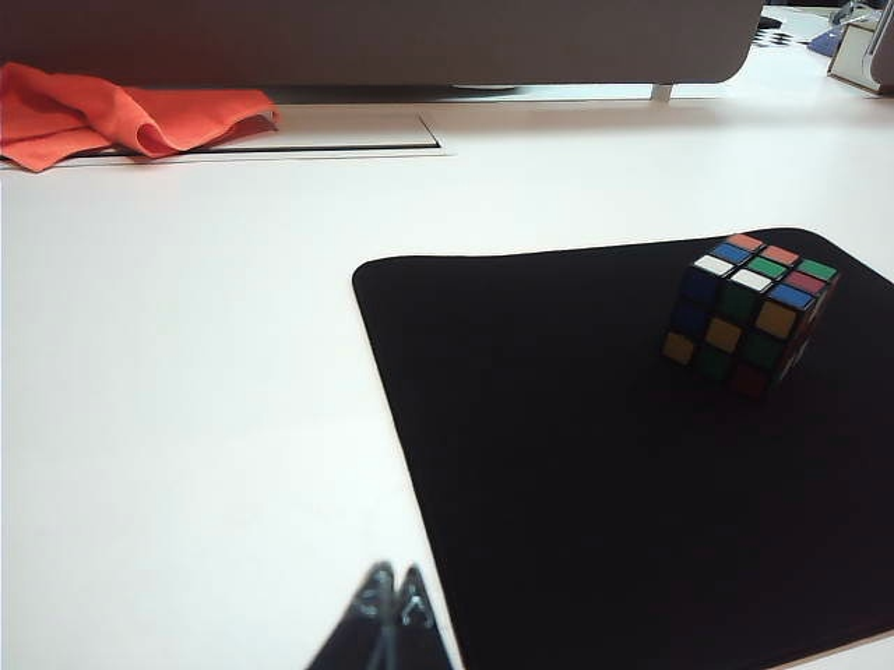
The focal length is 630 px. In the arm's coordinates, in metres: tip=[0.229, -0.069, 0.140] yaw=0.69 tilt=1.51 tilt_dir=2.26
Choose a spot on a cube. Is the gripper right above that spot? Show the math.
Cube: pixel (752, 299)
Where the gripper would land: below the image
Error right in the image ≈ 0.151 m
Error up in the image ≈ 0.210 m
Image right, in the arm's axes = (cos(yaw), sin(yaw)) = (cos(0.69), sin(0.69)) = (0.771, 0.637)
Image up, in the arm's axes = (-sin(yaw), cos(yaw)) = (-0.637, 0.771)
Move = error right * image right + error up * image up = 0.151 * (0.771, 0.637) + 0.210 * (-0.637, 0.771) = (-0.017, 0.258) m
New position = tip + move = (0.229, -0.069) + (-0.017, 0.258) = (0.212, 0.189) m
Length of the move = sqrt((-0.017)^2 + 0.258^2) = 0.259 m
Lined up (within 0.02 m)? 0.259 >= 0.02, so no
